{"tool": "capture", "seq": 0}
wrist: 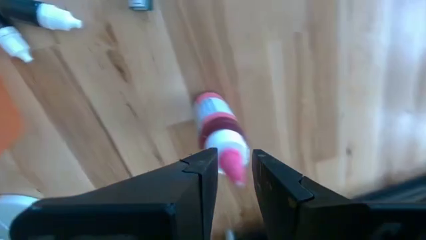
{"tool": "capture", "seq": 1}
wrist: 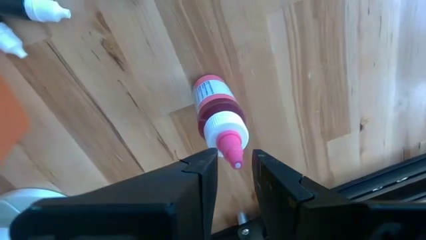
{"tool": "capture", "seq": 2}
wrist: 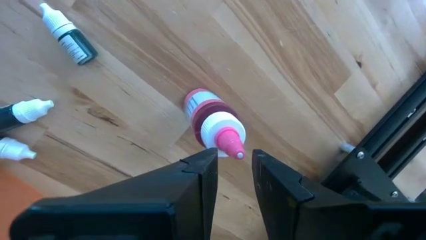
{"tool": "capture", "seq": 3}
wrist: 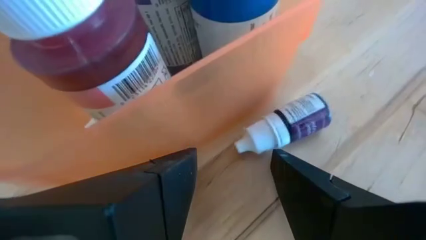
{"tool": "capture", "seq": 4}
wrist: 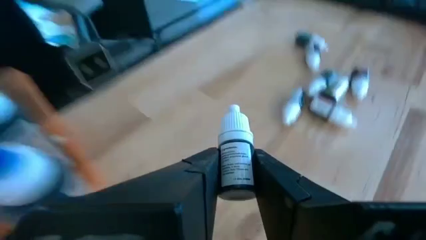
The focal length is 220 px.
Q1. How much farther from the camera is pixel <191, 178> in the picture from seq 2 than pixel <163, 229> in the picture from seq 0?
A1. 27 millimeters

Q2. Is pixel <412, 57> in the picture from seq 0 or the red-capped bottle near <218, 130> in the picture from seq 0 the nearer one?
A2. The red-capped bottle near <218, 130> in the picture from seq 0

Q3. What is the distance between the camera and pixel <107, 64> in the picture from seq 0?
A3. About 191 millimeters

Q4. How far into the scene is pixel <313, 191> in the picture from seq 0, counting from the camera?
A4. About 64 millimeters

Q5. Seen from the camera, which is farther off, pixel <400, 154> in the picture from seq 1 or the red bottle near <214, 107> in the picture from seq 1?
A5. Pixel <400, 154> in the picture from seq 1

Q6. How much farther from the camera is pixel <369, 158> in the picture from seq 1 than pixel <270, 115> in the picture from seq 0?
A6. 55 millimeters

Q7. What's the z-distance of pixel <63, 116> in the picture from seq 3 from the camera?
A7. About 136 millimeters

